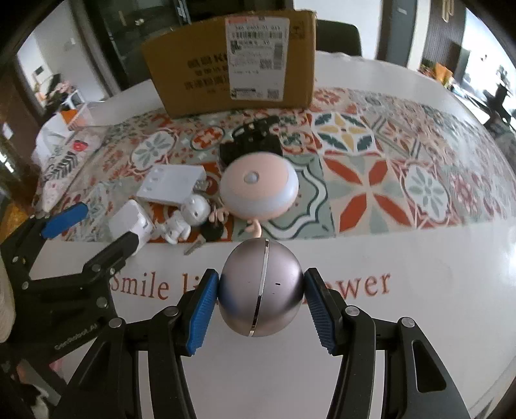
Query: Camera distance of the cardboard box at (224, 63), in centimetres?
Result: 19.5 cm
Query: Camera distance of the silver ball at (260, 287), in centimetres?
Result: 10.4 cm
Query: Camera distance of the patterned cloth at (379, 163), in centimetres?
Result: 19.9 cm
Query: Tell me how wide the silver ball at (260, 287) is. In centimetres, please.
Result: 4.9 cm
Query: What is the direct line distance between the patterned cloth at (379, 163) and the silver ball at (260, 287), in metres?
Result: 0.200 m
